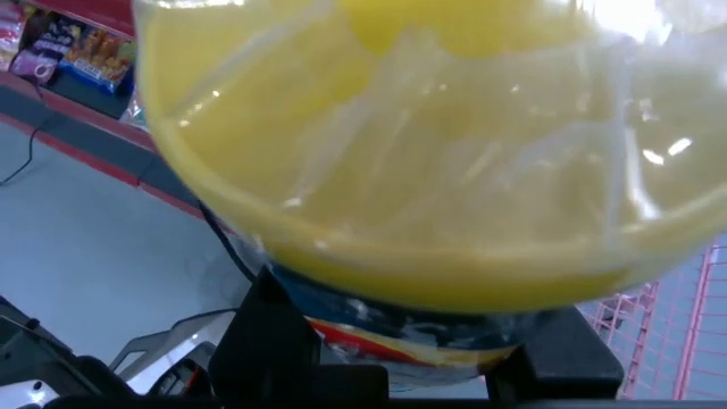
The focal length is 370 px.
Do you think the spot at x=55, y=217 or the spot at x=66, y=40 is closer to the camera? The spot at x=66, y=40
Which of these two is further from the camera: the spot at x=86, y=245, the spot at x=44, y=97? The spot at x=86, y=245
If you measured straight from the spot at x=130, y=122 to the spot at x=33, y=343 with a ruler, what would you get? Approx. 50.5 cm
What's the z-distance of the spot at x=130, y=122 from the camera? Approx. 76.5 cm
